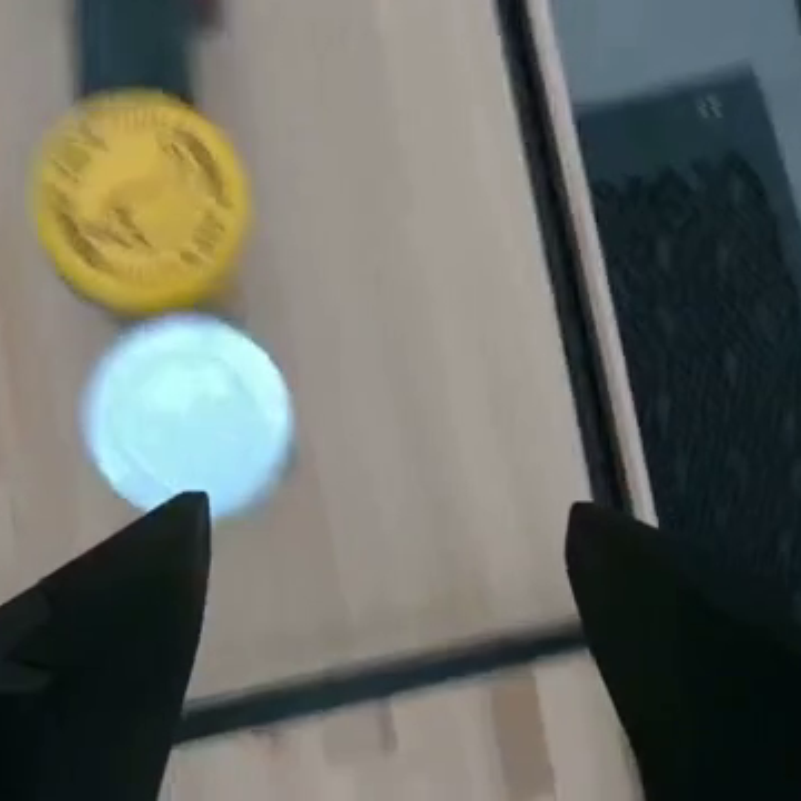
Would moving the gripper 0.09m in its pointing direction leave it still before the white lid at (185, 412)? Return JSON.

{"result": false}

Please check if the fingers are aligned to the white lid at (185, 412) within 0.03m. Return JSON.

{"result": false}

